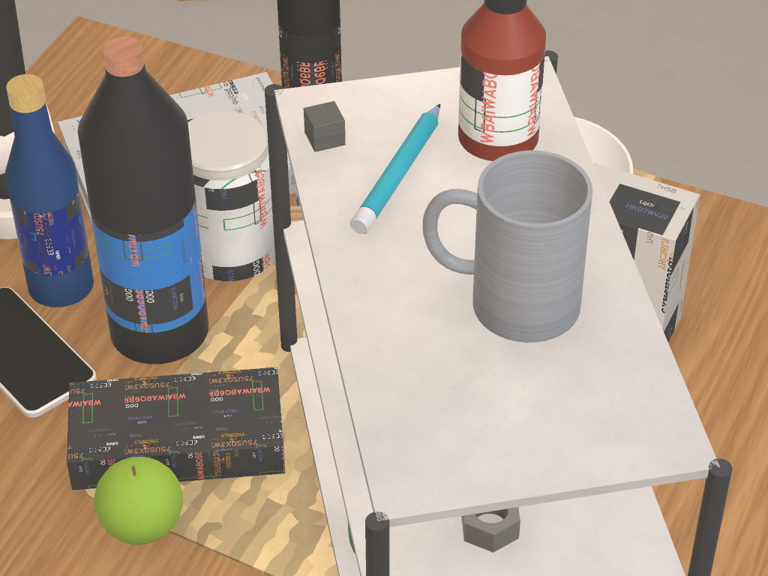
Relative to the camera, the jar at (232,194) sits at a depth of 5.2 feet.
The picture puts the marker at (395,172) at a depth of 4.3 feet.
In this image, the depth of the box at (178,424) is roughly 4.9 feet.
